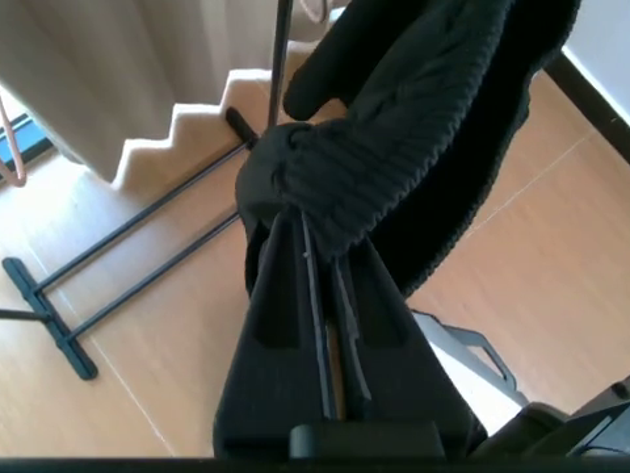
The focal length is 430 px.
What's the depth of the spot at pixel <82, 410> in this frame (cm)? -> 108.8 centimetres
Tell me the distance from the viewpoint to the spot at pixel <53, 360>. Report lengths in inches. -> 43.5 inches
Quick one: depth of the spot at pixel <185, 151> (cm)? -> 128.3 centimetres
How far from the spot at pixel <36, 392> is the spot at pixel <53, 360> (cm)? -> 8.7 centimetres
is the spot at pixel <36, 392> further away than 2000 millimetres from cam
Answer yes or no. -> no
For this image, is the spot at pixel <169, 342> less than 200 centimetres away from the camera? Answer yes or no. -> yes
